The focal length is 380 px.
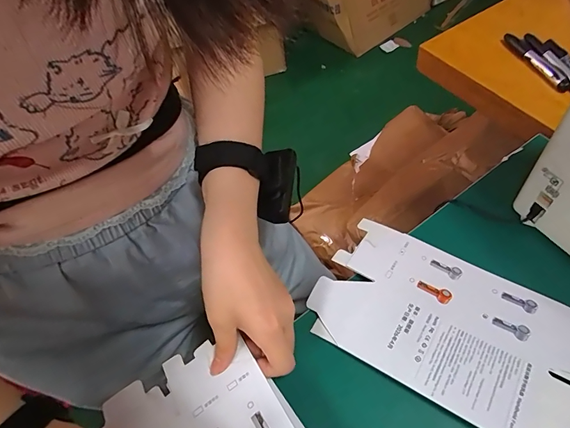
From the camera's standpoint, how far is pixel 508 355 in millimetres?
292

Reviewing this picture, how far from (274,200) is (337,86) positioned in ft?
5.514

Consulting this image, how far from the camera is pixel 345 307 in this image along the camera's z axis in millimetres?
348

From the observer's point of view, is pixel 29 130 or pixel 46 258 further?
pixel 46 258

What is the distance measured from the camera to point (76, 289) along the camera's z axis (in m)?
0.343

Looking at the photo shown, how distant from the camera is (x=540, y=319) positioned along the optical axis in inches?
12.05

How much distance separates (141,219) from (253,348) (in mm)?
146

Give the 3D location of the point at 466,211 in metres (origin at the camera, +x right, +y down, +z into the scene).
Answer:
(0.198, -0.003, 0.389)

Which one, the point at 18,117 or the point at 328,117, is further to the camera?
the point at 328,117

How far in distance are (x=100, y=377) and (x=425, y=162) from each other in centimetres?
87.0

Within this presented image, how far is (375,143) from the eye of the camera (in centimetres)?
125.1

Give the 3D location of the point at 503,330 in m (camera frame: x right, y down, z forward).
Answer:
(0.191, 0.102, 0.305)

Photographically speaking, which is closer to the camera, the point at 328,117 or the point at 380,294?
the point at 380,294

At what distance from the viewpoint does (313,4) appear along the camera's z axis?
1.793m

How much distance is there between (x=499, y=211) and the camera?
1.244ft

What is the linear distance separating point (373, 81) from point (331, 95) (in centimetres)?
22.0

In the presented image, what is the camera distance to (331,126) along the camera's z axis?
1906mm

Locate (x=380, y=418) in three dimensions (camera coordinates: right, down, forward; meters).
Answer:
(0.082, 0.172, 0.307)

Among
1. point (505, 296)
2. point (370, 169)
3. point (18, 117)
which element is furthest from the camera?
point (370, 169)

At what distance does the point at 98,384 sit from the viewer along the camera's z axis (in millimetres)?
433

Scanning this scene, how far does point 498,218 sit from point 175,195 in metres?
0.323

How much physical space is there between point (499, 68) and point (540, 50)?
0.061 m

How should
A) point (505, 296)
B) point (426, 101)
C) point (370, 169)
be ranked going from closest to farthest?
point (505, 296) < point (370, 169) < point (426, 101)
